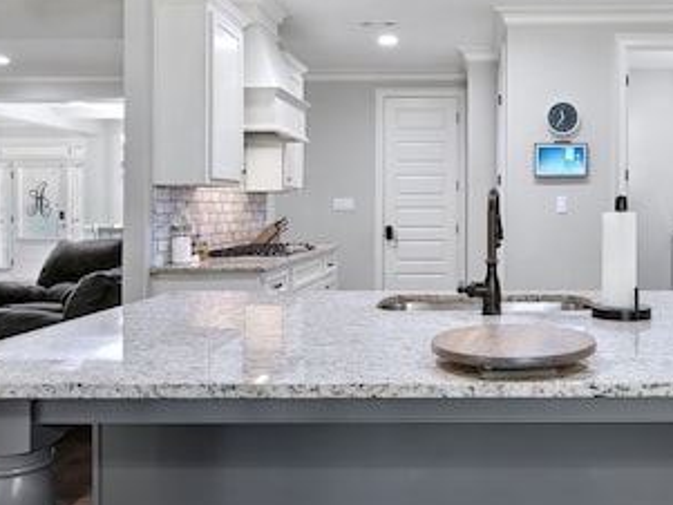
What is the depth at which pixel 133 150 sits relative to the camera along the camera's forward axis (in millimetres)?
3849

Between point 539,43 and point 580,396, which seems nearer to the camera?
point 580,396

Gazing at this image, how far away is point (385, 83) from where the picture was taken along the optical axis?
23.2 feet

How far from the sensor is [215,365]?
1438 mm

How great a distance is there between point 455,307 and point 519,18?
2999 mm

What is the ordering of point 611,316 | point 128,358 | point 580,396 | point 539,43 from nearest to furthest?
point 580,396 → point 128,358 → point 611,316 → point 539,43

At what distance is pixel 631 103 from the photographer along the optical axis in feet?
21.6

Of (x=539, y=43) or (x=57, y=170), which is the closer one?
(x=539, y=43)

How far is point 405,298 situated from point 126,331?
34.6 inches

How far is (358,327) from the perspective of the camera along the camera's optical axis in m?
1.81

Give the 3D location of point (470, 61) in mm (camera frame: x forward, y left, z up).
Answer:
(6081, -1184, 1686)

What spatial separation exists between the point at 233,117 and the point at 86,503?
221 cm

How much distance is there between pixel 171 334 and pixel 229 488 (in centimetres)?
44

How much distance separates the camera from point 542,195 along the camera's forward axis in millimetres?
4734

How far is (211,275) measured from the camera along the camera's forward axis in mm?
3873

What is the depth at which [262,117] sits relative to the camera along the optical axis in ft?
15.6

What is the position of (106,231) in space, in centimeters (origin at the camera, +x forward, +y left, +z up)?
(1033, 299, 32)

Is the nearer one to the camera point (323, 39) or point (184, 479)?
point (184, 479)

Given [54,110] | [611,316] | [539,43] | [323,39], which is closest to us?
[611,316]

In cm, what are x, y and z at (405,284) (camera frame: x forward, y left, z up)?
(714, -72, -32)

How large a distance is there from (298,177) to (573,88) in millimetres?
2212

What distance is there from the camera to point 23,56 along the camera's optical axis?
6.87 metres

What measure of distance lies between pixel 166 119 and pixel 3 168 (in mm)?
8928
